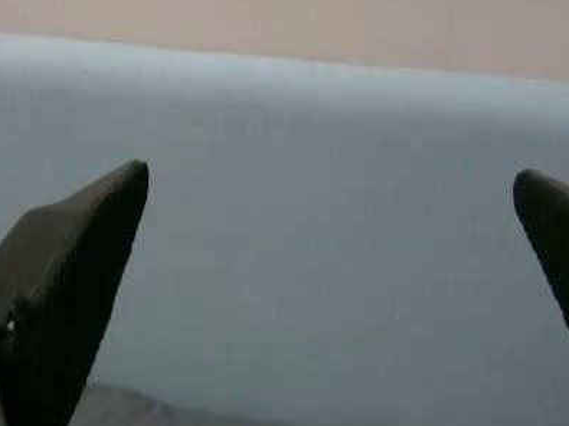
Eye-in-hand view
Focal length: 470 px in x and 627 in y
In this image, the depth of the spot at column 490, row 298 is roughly 0.591 m.
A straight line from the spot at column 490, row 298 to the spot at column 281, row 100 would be 0.323 m long.
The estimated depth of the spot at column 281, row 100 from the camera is 0.578 m.
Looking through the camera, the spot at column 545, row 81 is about 0.552 m away.
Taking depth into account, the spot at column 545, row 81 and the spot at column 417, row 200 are 0.186 m apart.
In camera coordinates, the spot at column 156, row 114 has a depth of 0.597 m.
